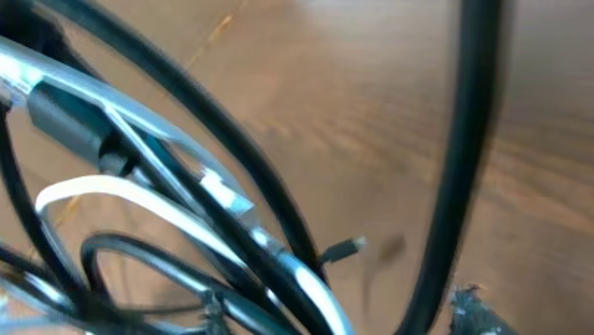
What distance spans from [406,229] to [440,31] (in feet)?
0.73

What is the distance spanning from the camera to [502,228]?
280 millimetres

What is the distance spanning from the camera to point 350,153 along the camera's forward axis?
1.410 ft

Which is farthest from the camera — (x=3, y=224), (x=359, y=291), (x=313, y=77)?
(x=3, y=224)

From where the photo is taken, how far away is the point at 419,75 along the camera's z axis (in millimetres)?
433

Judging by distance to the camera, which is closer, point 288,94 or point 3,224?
point 288,94

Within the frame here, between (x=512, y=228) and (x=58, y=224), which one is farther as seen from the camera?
(x=58, y=224)

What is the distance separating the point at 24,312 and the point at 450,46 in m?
0.72

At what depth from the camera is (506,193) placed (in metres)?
0.29

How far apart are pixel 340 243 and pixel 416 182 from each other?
0.07m

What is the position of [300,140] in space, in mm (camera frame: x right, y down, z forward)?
(5, -28, 505)

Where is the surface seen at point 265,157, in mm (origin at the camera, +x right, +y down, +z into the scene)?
(-34, -10, 531)

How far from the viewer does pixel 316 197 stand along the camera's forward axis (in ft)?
1.39

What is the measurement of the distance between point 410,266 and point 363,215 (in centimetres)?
7.1

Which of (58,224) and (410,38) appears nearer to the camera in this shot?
(410,38)

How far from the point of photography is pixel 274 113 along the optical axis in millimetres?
582

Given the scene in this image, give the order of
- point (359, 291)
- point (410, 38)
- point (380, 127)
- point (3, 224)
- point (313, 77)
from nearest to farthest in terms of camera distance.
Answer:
point (359, 291) < point (380, 127) < point (410, 38) < point (313, 77) < point (3, 224)

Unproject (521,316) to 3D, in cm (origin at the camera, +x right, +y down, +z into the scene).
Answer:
(11.8, 7.9, 24.2)

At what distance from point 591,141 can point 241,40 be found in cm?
66.4

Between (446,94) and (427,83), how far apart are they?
33 millimetres

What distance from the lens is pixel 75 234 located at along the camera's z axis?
80.3 cm

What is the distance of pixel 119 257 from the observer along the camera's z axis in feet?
2.07

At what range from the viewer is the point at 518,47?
36.8 cm
